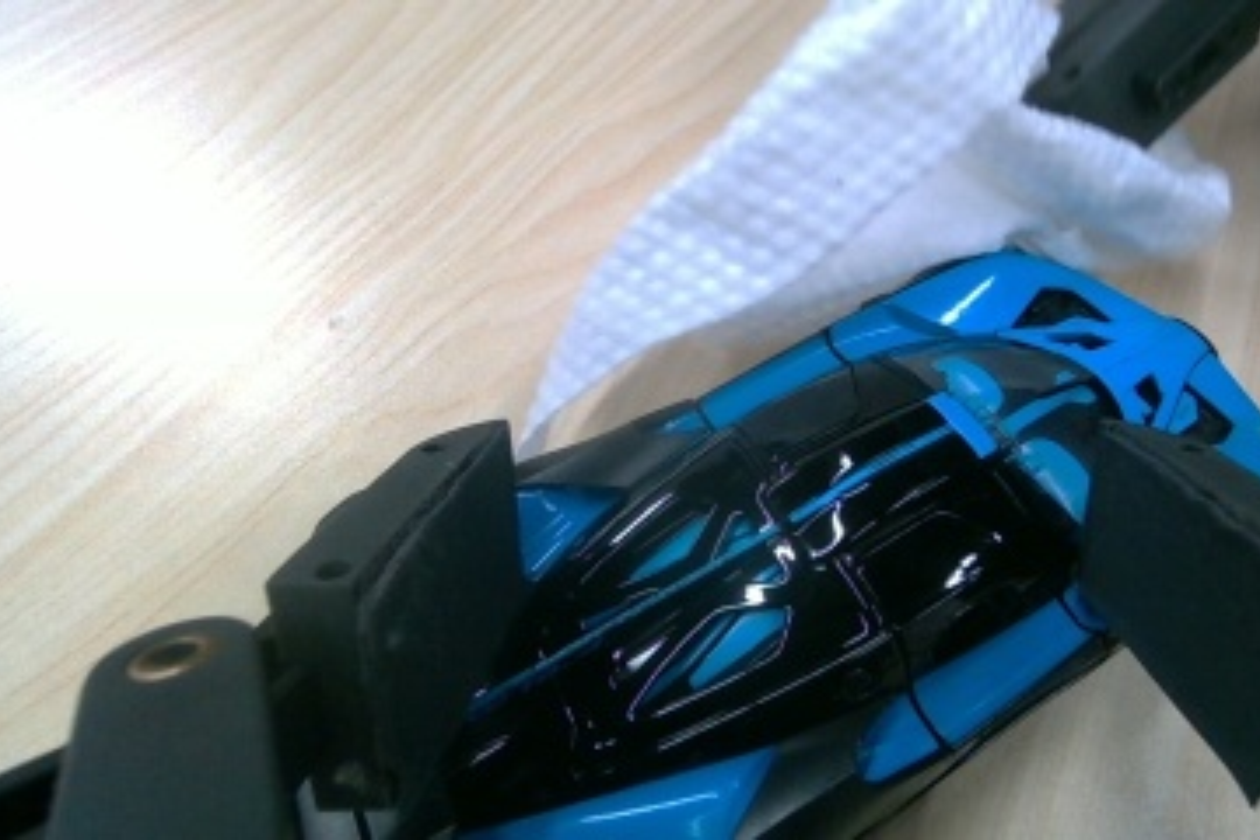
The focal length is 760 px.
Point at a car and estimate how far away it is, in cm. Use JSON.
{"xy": [803, 614], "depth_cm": 9.2}
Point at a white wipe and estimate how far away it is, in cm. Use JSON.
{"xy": [883, 166], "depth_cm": 12.1}
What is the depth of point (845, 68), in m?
0.12
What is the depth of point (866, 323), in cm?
12.9
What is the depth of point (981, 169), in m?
0.13
